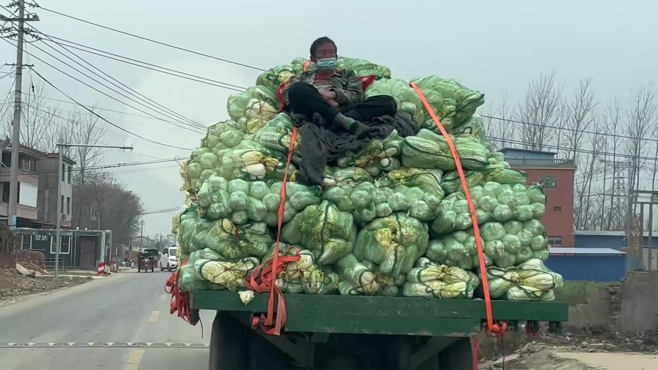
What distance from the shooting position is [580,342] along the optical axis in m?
11.1

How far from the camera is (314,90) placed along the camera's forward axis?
507 cm

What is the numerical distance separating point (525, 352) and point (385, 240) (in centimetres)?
665

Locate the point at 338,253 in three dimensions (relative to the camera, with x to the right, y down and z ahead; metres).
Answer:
(0.06, 0.40, 4.25)

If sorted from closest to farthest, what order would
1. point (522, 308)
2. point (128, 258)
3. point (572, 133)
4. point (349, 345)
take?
point (522, 308), point (349, 345), point (572, 133), point (128, 258)

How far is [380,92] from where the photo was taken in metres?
5.64

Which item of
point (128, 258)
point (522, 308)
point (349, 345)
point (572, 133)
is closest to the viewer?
point (522, 308)

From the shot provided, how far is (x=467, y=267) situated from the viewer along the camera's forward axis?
4.35 metres

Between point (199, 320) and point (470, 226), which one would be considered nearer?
point (470, 226)

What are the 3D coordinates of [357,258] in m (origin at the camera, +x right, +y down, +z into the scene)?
(0.17, 0.44, 4.34)

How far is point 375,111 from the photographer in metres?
5.13

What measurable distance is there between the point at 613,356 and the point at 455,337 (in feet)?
22.2

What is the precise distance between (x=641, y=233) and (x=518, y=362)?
379 centimetres

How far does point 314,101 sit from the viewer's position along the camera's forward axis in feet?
16.6

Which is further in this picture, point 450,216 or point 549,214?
point 549,214

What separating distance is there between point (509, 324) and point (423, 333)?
51 cm

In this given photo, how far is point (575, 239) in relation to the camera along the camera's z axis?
4022 cm

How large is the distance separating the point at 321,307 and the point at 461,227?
0.99m

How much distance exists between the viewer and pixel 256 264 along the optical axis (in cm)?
429

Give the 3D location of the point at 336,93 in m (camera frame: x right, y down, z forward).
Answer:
(0.06, -0.69, 5.45)

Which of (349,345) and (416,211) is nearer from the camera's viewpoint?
(416,211)

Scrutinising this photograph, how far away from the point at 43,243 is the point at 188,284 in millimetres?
46103

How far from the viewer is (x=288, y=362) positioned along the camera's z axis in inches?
211
